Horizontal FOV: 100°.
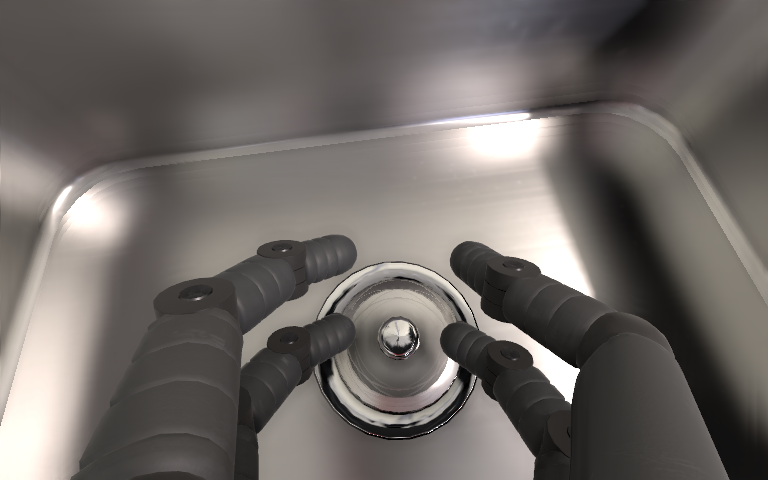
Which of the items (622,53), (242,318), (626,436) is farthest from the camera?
(622,53)

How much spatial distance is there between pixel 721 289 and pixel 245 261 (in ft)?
0.809

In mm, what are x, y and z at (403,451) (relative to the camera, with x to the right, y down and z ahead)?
(9, 102, 155)

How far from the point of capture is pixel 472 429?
158mm

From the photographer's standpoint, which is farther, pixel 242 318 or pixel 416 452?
pixel 416 452

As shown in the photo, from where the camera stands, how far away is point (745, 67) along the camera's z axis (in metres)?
0.179

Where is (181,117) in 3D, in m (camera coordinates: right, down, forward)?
(-0.124, -0.075, 0.198)

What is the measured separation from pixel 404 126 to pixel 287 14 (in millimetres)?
98

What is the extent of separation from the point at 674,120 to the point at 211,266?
31.6cm

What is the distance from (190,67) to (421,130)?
14.2 cm

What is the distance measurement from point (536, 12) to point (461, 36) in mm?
39

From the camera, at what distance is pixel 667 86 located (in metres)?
0.210

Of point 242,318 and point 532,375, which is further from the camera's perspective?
point 532,375

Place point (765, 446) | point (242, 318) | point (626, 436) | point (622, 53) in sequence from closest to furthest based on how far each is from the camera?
1. point (626, 436)
2. point (242, 318)
3. point (765, 446)
4. point (622, 53)

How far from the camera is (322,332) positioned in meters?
0.128

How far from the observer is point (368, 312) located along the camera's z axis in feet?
0.570

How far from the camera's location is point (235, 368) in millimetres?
64

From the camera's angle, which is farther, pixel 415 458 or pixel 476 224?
pixel 476 224

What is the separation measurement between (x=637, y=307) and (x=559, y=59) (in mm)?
152

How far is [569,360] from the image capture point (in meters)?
0.080

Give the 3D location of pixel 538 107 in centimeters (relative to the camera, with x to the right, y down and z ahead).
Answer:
(10.9, -9.4, 22.8)

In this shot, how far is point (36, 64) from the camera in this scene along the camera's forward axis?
160 millimetres

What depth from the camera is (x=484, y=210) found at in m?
0.204
